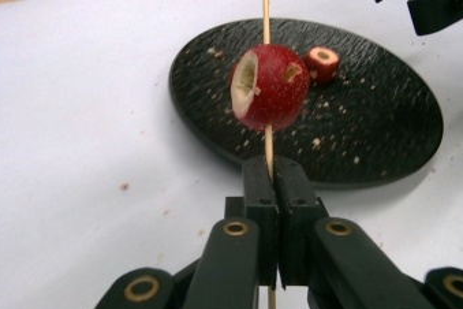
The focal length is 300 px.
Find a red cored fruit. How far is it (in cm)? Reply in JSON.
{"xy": [269, 82], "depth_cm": 8.4}
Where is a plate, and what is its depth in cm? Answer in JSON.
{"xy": [362, 138], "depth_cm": 21.2}
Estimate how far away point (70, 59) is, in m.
0.26
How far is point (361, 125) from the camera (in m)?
0.22
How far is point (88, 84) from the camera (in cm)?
24.2
